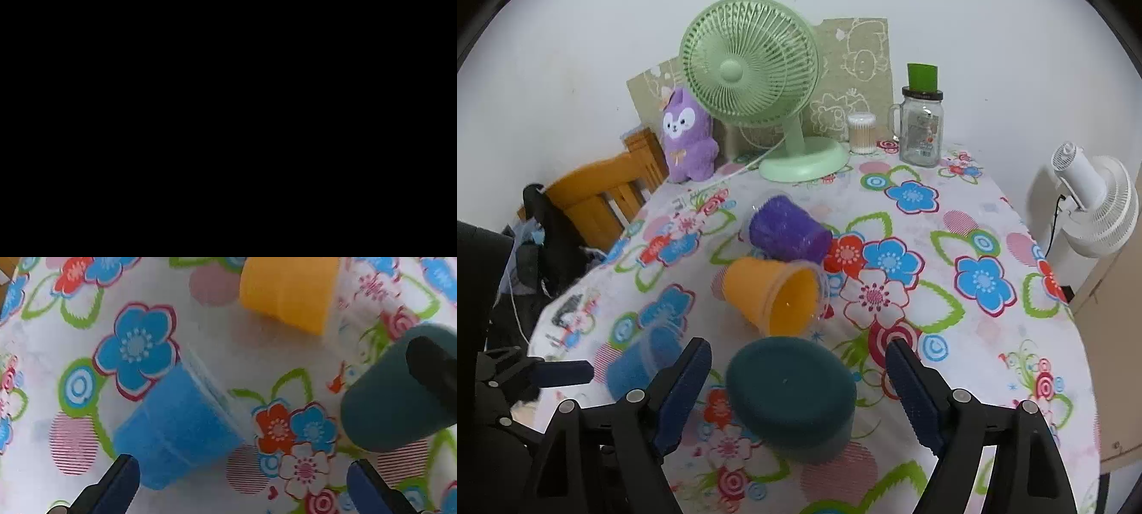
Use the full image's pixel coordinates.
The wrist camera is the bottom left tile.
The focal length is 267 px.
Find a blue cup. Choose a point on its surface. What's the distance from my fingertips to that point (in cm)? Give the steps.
Where the fingertips would meet: pixel (240, 452), depth ~ 13.1 cm
Blue cup: pixel (178, 421), depth ~ 14.2 cm
Ahead = object depth - fingertip depth = 14.2 - 13.1 = 1.1 cm
Right of the fingertips ~ -3.4 cm
Down from the fingertips ~ -1.3 cm
Straight-line distance = sqrt(ahead**2 + right**2 + down**2) = sqrt(1.1**2 + (-3.4)**2 + (-1.3)**2) = 3.8 cm
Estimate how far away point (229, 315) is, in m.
0.234
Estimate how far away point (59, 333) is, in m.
0.232
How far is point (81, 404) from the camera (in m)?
0.210
